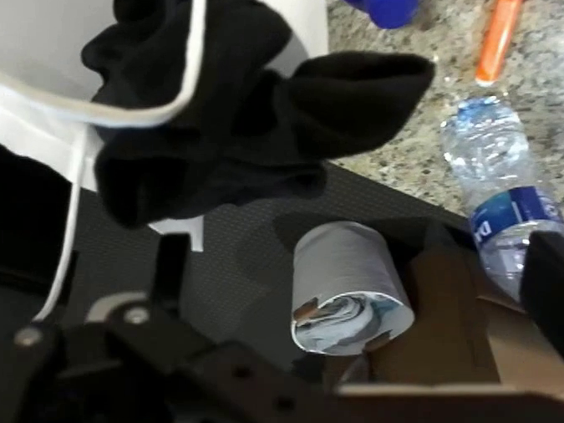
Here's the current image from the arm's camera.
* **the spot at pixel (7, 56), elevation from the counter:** 155 mm
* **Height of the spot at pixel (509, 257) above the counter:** 149 mm
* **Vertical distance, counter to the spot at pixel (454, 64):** 0 mm
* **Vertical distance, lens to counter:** 404 mm
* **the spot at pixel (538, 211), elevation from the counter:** 131 mm
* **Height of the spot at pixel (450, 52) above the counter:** 0 mm
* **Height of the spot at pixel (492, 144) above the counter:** 50 mm
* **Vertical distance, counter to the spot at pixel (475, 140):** 40 mm
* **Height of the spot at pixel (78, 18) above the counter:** 90 mm
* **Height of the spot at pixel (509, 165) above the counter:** 76 mm
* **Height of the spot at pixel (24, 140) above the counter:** 207 mm
